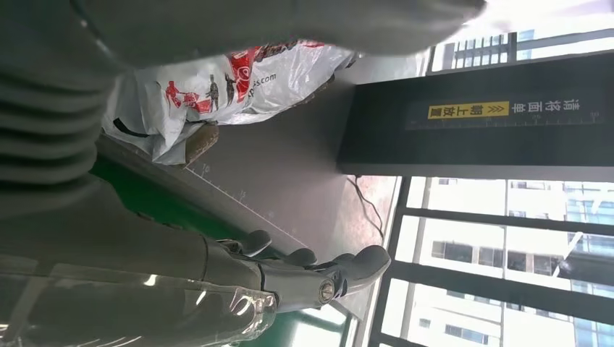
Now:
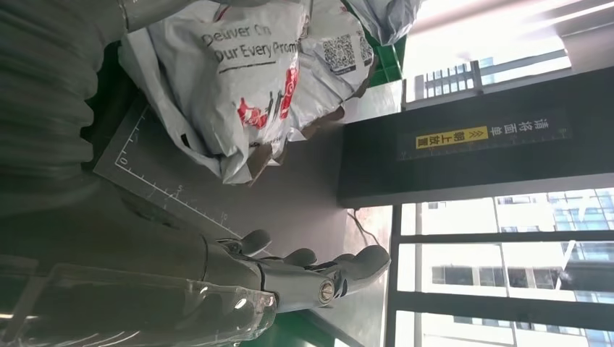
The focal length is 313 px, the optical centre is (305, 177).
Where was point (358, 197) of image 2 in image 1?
[360, 164]
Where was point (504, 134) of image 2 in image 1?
[527, 112]
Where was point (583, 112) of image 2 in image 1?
out of view
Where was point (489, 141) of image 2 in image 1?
[508, 118]
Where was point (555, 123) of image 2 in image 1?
[587, 106]
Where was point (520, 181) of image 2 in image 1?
[535, 166]
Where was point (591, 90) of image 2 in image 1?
out of view
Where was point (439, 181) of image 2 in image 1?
[446, 156]
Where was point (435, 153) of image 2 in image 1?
[447, 126]
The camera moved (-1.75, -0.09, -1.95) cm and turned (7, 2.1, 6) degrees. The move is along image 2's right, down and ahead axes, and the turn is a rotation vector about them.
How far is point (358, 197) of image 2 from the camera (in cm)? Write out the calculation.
Same point in image 1: (360, 164)
Lens distortion: small
Corrected for the turn = (360, 164) rotated by (-7, -2.1, -6) degrees = (349, 197)
Shift in x = 349 - 358 = -9 px, too small to triangulate
Estimated depth ≈ 45.4 cm
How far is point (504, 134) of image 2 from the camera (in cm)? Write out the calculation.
Same point in image 1: (527, 112)
Lens distortion: small
Corrected for the turn = (527, 112) rotated by (-7, -2.1, -6) degrees = (500, 131)
Shift in x = 500 - 504 = -4 px, too small to triangulate
Estimated depth ≈ 39.2 cm
